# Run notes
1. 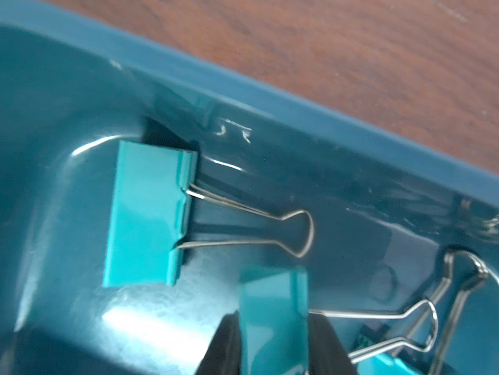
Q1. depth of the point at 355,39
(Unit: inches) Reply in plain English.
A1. Approximately 4.7 inches.

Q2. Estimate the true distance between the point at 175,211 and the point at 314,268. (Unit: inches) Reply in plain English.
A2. roughly 2.6 inches

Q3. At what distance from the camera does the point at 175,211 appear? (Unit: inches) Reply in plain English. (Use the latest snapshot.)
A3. Depth: 4.3 inches.

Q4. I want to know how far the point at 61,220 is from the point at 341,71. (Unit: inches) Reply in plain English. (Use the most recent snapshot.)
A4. ~5.5 inches

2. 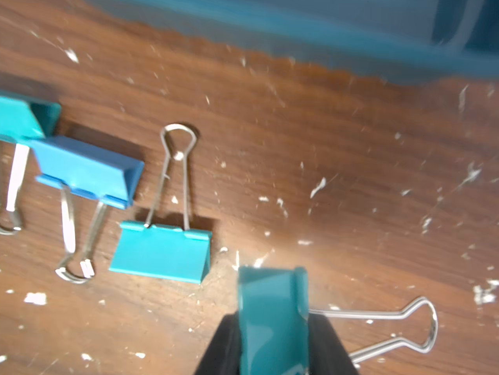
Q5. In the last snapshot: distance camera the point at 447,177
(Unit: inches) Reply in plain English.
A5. 6.1 inches or so.

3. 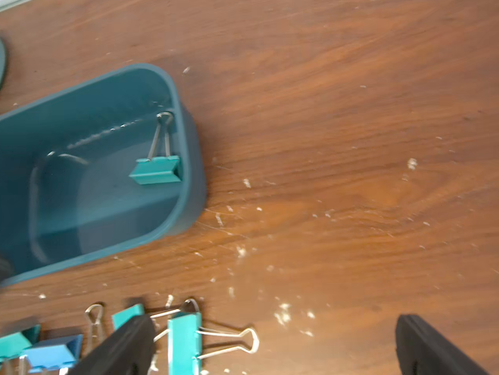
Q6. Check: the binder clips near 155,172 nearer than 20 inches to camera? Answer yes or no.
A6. Yes

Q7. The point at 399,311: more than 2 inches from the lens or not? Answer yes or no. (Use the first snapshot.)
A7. Yes

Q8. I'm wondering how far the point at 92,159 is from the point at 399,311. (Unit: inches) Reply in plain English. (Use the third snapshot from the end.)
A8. 6.0 inches

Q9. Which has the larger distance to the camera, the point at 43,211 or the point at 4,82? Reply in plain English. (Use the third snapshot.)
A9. The point at 4,82 is the farther one.

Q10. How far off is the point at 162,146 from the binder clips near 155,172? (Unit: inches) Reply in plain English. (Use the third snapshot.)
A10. roughly 1.5 inches

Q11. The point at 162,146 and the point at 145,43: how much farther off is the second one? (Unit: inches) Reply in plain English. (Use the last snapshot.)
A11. The point at 145,43 is 2.0 inches farther back.

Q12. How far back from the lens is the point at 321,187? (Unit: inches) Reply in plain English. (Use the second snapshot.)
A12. Around 6.2 inches.

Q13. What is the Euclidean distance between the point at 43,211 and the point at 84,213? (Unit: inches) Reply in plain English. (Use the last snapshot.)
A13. Approximately 2.5 inches.

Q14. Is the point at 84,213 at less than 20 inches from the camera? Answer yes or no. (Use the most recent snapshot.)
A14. Yes

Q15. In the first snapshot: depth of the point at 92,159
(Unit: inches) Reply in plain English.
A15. It's 4.6 inches away.

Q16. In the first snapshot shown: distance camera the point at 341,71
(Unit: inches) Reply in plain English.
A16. About 4.7 inches from the camera.

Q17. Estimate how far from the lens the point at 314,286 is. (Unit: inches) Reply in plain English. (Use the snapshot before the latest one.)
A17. Roughly 6.5 inches from the viewpoint.

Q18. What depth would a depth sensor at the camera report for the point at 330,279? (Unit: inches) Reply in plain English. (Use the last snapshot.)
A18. I'd say 9.9 inches.

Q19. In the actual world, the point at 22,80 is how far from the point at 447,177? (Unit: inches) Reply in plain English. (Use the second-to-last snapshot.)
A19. Roughly 10.3 inches.

